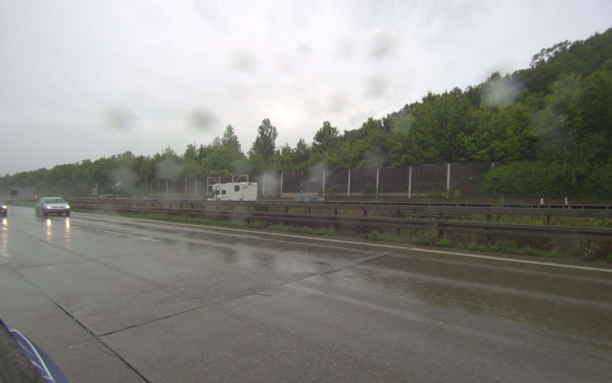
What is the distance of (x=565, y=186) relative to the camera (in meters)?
27.7

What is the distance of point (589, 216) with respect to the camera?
28.5 feet

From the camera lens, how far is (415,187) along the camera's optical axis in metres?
36.1

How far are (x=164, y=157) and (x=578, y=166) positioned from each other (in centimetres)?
7357

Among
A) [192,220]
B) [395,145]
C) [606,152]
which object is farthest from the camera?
[395,145]

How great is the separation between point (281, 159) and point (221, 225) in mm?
39543

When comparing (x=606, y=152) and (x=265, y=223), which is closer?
(x=265, y=223)

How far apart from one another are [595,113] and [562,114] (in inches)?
104

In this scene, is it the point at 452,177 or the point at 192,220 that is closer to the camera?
the point at 192,220

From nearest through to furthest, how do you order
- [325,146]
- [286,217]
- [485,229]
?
[485,229] → [286,217] → [325,146]

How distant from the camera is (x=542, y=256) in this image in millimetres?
8021

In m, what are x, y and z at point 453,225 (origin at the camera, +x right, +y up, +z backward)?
(4.23, -0.96, -9.58)

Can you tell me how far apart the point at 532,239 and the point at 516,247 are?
0.84 meters

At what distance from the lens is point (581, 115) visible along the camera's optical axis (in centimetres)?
2977

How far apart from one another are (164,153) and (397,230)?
7393cm

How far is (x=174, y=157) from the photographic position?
7644 cm

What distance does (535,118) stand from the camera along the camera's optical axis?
3287 centimetres

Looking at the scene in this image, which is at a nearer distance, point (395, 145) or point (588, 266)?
point (588, 266)

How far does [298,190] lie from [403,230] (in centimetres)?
3630

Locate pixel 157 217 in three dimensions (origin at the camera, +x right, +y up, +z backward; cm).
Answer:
(-948, -158, -2096)

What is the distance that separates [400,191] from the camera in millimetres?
37311

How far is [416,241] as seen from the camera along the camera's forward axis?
9862 millimetres

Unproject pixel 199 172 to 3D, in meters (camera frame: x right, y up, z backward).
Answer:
(-22.92, 3.84, -70.36)
